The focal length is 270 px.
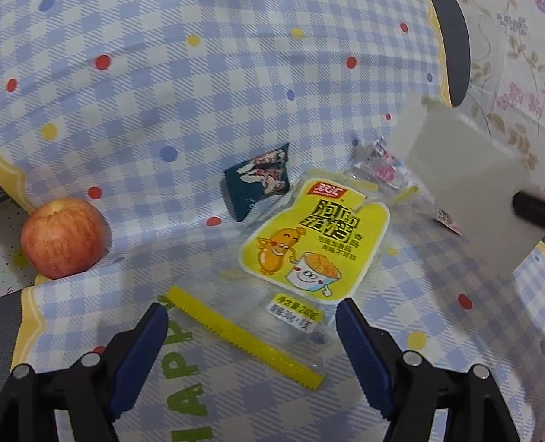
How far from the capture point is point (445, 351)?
0.416ft

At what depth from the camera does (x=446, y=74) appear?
31.0 cm

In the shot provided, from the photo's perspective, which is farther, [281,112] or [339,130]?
[339,130]

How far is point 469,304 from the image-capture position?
6.18 inches

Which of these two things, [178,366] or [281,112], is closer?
[178,366]

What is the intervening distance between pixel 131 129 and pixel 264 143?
12.4 centimetres

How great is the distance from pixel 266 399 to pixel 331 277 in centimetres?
8.4

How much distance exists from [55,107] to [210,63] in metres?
0.129

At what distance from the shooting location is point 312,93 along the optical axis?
0.255m

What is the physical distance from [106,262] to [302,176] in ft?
0.704

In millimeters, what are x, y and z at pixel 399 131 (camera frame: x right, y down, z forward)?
(172, -121, 316)

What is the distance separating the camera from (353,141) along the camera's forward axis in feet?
0.990

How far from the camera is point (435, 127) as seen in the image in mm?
330

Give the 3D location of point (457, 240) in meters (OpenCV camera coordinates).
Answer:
(0.186, 0.015, 0.220)

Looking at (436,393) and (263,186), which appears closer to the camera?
(436,393)

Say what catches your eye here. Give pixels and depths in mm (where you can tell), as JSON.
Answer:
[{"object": "yellow wrapper", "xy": [310, 241], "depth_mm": 187}, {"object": "thin white card", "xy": [464, 183]}]

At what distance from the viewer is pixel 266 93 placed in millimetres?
225

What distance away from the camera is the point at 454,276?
18.0 centimetres
